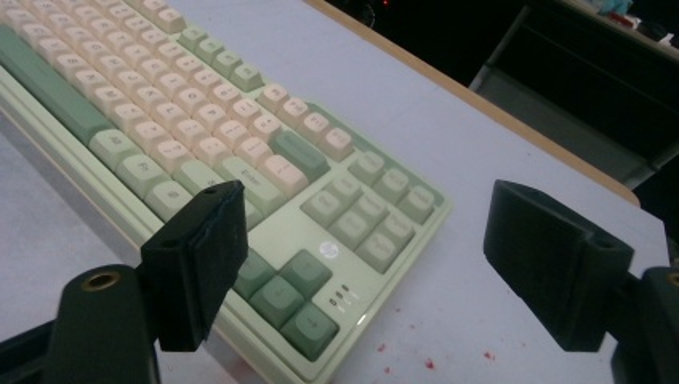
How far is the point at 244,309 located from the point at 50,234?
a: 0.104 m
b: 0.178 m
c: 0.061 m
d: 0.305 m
a
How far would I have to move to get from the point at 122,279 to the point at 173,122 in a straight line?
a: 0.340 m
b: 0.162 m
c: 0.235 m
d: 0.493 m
b
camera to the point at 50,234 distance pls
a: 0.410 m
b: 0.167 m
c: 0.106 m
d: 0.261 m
b
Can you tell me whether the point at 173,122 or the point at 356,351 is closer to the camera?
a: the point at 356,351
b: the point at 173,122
a
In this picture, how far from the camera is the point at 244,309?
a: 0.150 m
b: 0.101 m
a
